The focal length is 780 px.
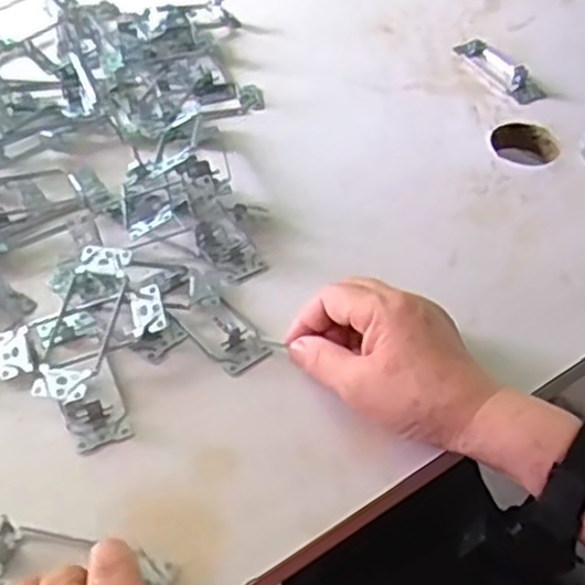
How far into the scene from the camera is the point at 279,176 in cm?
62.8

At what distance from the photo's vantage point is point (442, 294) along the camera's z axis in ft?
1.791

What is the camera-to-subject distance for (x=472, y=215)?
0.593 m

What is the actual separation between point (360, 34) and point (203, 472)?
0.492m

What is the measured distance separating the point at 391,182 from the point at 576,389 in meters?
0.824

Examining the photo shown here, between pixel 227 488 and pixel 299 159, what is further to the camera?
pixel 299 159

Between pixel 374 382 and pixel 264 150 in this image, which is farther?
pixel 264 150

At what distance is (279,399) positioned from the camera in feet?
1.586

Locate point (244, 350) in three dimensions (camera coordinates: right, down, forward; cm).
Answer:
(-3.1, 3.8, 50.7)

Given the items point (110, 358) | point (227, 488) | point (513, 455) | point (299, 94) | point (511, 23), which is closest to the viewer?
point (513, 455)

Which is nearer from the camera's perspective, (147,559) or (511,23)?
(147,559)

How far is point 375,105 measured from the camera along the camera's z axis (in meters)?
0.691

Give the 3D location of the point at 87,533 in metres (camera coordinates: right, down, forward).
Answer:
(-0.111, 0.131, 0.424)

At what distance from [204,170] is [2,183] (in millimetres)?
152

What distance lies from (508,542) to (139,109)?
455 millimetres

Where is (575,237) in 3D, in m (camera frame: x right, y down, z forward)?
(0.208, -0.040, 0.562)

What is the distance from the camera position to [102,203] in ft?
1.971

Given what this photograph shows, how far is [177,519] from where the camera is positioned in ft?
1.416

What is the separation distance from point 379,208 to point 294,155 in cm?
9.0

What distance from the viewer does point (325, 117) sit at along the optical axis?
681mm

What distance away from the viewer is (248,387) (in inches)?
19.31

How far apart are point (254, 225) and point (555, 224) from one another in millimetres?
225

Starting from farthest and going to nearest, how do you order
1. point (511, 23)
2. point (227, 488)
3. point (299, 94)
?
1. point (511, 23)
2. point (299, 94)
3. point (227, 488)
